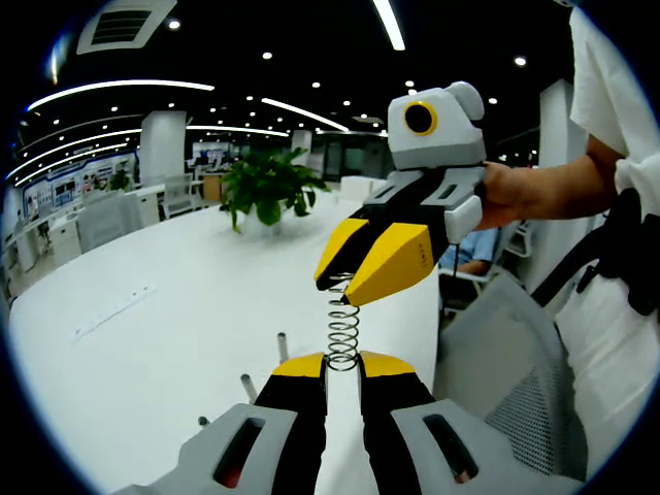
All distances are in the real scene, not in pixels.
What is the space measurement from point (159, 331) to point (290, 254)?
0.411 m

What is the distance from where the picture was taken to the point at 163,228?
2.451 feet

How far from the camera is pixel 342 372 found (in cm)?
27.5

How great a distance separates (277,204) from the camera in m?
0.639

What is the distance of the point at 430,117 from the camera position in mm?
127

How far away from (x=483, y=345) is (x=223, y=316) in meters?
0.431

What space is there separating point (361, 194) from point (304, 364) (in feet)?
4.924

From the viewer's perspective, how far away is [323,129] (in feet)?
17.408

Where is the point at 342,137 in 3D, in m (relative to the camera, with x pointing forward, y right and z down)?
(5.247, 0.129, -3.028)

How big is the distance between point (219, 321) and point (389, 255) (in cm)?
36.0

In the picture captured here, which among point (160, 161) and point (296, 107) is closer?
point (160, 161)

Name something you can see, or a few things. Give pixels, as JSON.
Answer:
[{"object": "spring", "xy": [341, 331]}]

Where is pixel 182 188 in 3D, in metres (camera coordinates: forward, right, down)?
(2.311, -2.104, -0.859)

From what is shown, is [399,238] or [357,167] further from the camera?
[357,167]

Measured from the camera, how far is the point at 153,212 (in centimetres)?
188.3

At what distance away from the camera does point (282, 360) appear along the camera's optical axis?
0.897 ft

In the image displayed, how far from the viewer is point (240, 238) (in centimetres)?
69.6

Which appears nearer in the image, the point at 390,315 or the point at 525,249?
the point at 390,315
